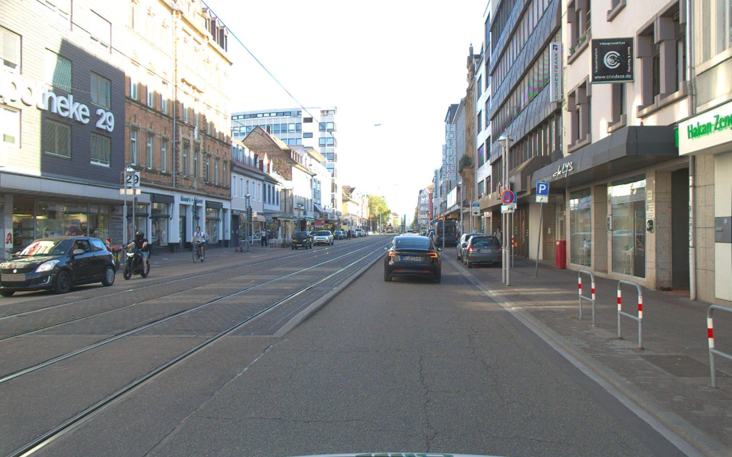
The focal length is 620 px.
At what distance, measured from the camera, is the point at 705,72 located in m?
13.4

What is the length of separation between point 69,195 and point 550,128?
2202 centimetres

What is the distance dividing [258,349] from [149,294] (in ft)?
28.6

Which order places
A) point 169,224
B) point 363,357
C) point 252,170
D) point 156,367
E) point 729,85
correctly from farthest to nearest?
point 252,170, point 169,224, point 729,85, point 363,357, point 156,367

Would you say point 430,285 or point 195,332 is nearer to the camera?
point 195,332

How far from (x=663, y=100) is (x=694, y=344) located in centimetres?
848

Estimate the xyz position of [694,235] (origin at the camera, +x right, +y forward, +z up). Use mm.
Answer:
(7184, 13728, -231)

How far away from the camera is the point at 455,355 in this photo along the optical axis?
7994 mm

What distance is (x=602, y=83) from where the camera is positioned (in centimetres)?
1782

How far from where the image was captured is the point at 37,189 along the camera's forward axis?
2485 centimetres

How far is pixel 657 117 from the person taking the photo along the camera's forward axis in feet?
52.7

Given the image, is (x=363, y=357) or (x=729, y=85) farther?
(x=729, y=85)

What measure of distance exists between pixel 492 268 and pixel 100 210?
20970 mm

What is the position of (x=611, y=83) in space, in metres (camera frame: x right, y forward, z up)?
(6.91, 17.75, 3.89)

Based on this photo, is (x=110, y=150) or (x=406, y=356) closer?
(x=406, y=356)

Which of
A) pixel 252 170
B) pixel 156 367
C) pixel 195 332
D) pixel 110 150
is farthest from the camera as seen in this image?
pixel 252 170

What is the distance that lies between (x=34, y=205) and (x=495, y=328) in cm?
2420

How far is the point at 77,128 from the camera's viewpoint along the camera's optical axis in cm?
3066

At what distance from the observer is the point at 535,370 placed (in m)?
7.23

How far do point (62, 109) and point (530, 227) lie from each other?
80.3 feet

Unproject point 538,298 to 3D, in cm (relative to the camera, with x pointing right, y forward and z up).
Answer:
(407, 1500, -172)

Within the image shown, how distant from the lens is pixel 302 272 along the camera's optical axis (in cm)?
2388

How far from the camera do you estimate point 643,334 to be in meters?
9.55
